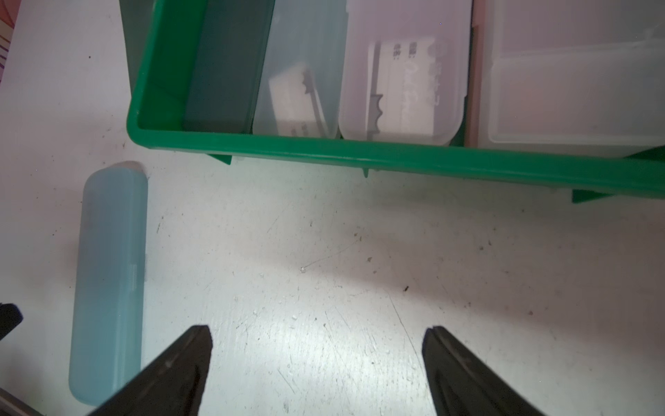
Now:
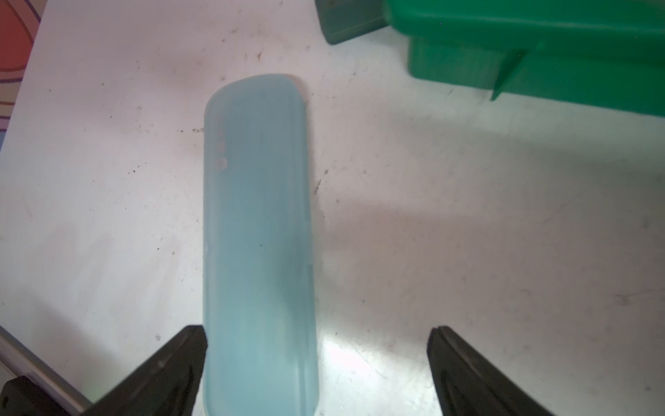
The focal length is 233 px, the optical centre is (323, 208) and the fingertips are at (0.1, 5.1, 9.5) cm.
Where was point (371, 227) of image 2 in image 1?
[187, 249]
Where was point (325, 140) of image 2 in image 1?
[160, 197]
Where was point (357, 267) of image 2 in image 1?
[181, 276]
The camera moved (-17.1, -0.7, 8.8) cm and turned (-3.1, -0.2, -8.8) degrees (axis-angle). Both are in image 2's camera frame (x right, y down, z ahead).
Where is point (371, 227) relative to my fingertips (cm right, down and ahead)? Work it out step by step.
In image 1: (187, 249)
Lens distortion: small
Without the rotation = (187, 249) rotated by (3.1, 0.2, 8.8) degrees = (185, 215)
Parallax in x = 185 - 371 = -186 px
Pixels from centre = 185 - 323 = -138 px
Depth = (focal length * move right - pixels from centre * move ahead) / parallax = (233 * (-17.1) - (-138) * 8.8) / (-186) = (-3984.3 - (-1214.4)) / (-186) = -2769.9 / (-186) = 14.9 cm
Right of the camera = (x - centre x) * depth / focal length = (371 - 323) * 14.9 / 233 = 3.1 cm
Down from the camera = (y - centre y) * depth / focal length = (227 - 208) * 14.9 / 233 = 1.2 cm
From the fingertips = (right, down, depth) - fingertips = (3.1, 1.2, 14.9) - (0.1, 5.1, 9.5) = (3.0, -3.9, 5.4) cm
Is that point where the fingertips would close? no
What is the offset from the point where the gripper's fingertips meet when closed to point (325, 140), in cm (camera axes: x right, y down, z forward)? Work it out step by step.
In image 1: (160, 197)
Lens distortion: small
Without the rotation = (160, 197) rotated by (3.1, 0.2, 8.8) degrees = (165, 159)
Parallax in x = 165 - 325 = -160 px
Pixels from centre = 165 - 323 = -158 px
Depth = (focal length * move right - pixels from centre * move ahead) / parallax = (233 * (-17.1) - (-158) * 8.8) / (-160) = (-3984.3 - (-1390.4)) / (-160) = -2593.9 / (-160) = 16.2 cm
Right of the camera ≈ 0.1 cm
Down from the camera ≈ -4.4 cm
From the fingertips = (right, down, depth) - fingertips = (0.1, -4.4, 16.2) - (0.1, 5.1, 9.5) = (0.0, -9.5, 6.7) cm
Is that point where the fingertips would close? no
